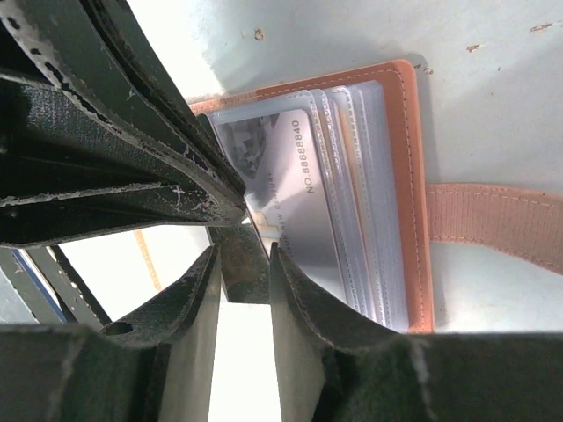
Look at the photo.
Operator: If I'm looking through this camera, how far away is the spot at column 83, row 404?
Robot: ~3.3 centimeters
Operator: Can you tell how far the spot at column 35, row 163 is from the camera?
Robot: ~9.8 centimeters
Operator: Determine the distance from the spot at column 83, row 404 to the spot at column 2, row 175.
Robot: ~8.5 centimeters
